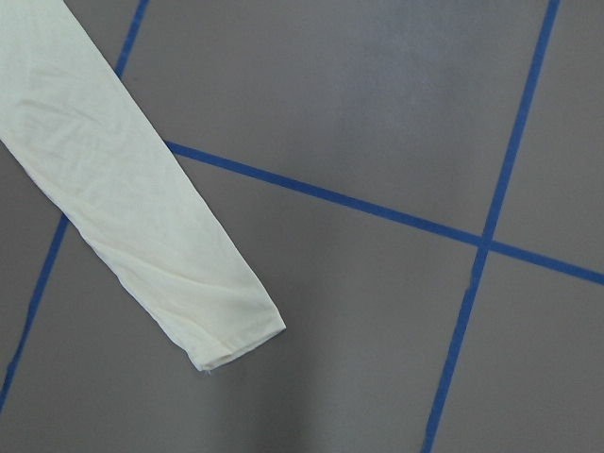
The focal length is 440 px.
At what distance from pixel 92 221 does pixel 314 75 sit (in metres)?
0.268

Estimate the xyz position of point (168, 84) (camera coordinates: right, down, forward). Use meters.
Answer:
(-0.138, -0.144, 0.448)

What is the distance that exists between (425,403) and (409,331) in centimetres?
6.6

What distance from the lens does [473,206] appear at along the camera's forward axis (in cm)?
41.6

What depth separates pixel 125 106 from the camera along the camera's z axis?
0.449 m

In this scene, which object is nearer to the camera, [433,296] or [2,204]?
[433,296]

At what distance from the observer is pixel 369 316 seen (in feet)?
1.355

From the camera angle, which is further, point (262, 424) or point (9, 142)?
point (9, 142)

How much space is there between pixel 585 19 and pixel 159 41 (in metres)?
0.427

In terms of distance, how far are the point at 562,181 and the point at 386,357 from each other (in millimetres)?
234

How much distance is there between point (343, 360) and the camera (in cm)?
41.1

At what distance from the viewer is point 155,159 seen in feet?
1.444

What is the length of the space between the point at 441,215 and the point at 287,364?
20.4cm

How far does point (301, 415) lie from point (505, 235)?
25.6 cm

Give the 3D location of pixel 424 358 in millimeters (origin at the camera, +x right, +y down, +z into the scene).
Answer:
(113, 124, 406)

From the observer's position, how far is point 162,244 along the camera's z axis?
1.417ft

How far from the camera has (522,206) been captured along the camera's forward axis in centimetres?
41.3

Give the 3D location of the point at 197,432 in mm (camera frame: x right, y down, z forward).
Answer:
(-100, 197, 414)

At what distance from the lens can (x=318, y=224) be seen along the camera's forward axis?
424 mm

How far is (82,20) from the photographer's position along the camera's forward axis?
0.461 meters

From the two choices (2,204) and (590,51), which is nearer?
(590,51)
